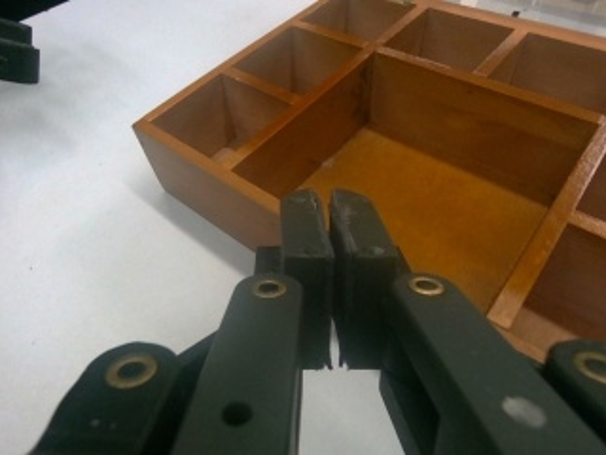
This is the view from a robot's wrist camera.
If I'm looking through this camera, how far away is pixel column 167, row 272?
About 21.6 centimetres
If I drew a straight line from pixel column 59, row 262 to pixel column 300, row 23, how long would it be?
About 20.4 centimetres
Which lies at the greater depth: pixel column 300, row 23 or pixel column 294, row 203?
Pixel column 300, row 23
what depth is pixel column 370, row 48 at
About 24.0 centimetres
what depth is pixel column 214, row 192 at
About 19.9 centimetres
